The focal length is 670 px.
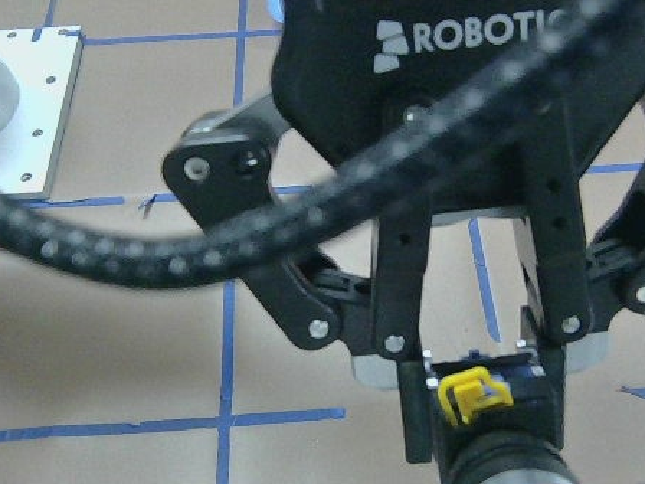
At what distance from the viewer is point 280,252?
102 mm

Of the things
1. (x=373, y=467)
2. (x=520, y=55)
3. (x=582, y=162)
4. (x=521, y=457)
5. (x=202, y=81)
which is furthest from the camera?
(x=202, y=81)

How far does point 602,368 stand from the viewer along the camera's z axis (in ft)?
1.829

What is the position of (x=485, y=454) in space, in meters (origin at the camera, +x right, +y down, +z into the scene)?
(0.040, 0.052, 0.159)

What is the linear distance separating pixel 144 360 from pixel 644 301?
0.487 meters

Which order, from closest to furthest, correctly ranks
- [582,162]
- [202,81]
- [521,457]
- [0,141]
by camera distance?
[521,457], [582,162], [0,141], [202,81]

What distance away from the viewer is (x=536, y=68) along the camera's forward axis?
0.087 m

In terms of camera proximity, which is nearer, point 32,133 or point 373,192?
point 373,192

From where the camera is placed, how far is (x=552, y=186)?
17.2 cm

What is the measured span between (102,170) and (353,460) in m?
0.401

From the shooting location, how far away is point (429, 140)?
3.56 inches

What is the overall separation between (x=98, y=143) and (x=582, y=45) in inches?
28.18

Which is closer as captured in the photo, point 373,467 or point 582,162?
point 582,162

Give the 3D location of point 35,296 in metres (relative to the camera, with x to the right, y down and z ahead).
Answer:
(-0.265, 0.051, 0.641)

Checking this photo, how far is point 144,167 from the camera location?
2.355ft

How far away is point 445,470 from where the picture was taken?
0.180 meters

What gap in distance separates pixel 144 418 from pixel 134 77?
1.357 feet

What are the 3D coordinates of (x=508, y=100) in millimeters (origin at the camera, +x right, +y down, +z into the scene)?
(25, -19, 87)

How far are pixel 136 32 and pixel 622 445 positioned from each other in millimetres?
706

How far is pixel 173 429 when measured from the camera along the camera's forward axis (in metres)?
0.559

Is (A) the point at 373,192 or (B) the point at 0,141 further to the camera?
(B) the point at 0,141

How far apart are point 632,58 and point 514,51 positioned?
8.7cm

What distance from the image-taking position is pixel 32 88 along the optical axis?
30.69 inches
